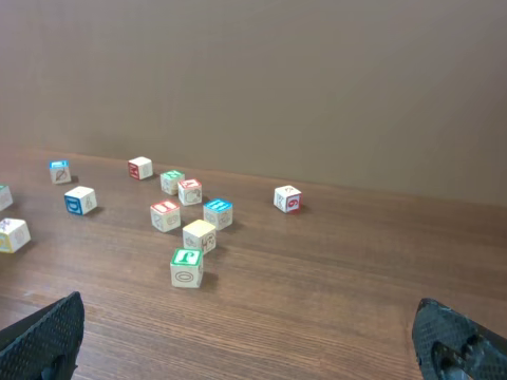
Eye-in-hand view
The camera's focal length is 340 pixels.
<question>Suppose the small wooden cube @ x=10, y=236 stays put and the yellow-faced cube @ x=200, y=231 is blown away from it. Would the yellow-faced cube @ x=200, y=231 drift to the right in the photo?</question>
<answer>yes</answer>
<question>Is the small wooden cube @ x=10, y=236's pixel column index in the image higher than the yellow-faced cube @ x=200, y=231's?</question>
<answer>no</answer>
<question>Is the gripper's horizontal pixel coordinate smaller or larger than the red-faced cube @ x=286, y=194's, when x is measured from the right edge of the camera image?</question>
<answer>larger</answer>
